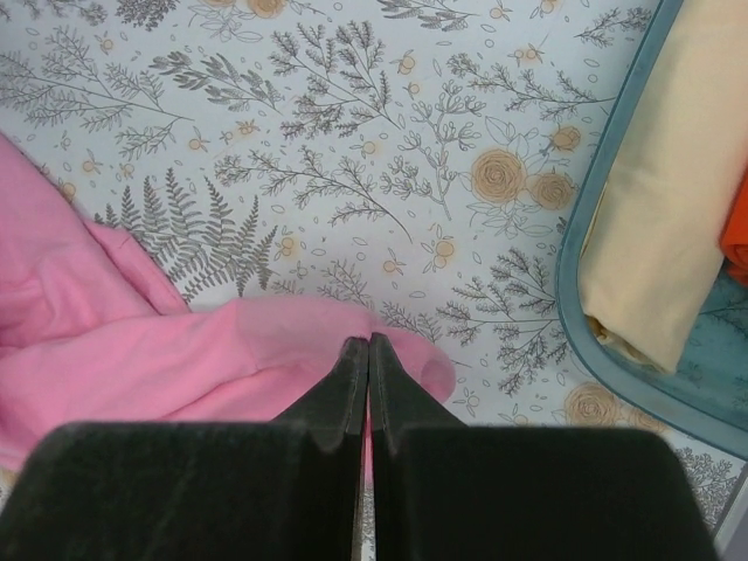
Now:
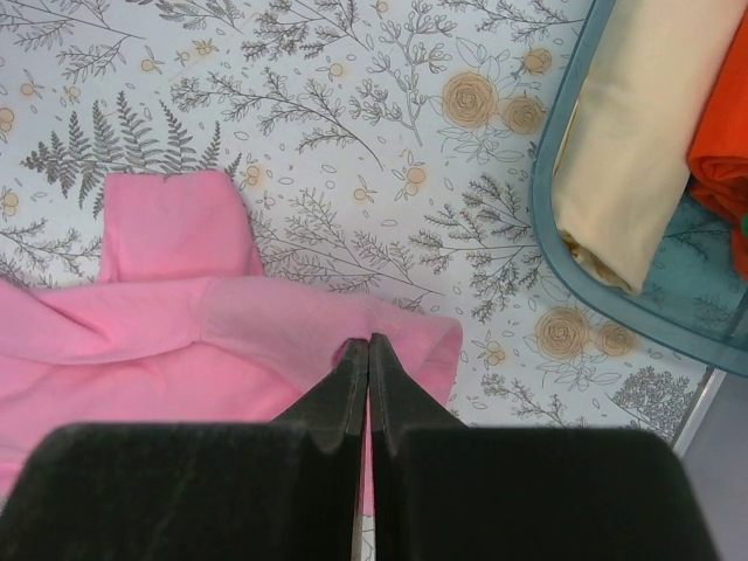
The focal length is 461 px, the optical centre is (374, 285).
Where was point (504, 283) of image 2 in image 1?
[532, 356]
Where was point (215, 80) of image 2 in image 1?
[255, 157]
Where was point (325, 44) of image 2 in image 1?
[359, 124]
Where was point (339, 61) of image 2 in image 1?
[372, 139]
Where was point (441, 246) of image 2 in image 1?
[468, 318]
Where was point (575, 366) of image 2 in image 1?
hidden
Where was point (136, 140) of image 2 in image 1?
[181, 212]
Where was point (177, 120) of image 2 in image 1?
[218, 194]
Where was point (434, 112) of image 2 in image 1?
[463, 188]
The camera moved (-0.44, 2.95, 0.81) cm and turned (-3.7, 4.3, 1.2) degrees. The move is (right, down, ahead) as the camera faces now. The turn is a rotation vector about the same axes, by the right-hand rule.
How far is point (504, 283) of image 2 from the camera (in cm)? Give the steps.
Match in image 1: (532, 356)
Lens distortion: small
Corrected for the turn = (532, 356) rotated by (3.7, -4.3, -1.2) degrees = (494, 322)
Disparity in y = 322 - 283 = 39 px
Pixels from centre = 322 - 285 = 37 px
Depth = (focal length × move down - pixels from centre × move ahead) / disparity = (461 × 2.95 - 37 × 0.81) / 39 = (1359.95 - 29.97) / 39 = 1329.98 / 39 = 34.1 cm
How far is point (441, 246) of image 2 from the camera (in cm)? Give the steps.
Match in image 1: (468, 318)
Lens distortion: small
Corrected for the turn = (468, 318) rotated by (3.7, -4.3, -1.2) degrees = (433, 286)
Disparity in y = 286 - 246 = 40 px
Pixels from centre = 286 - 285 = 1 px
Depth = (focal length × move down - pixels from centre × move ahead) / disparity = (461 × 2.95 - 1 × 0.81) / 40 = (1359.95 - 0.81) / 40 = 1359.14 / 40 = 34.0 cm
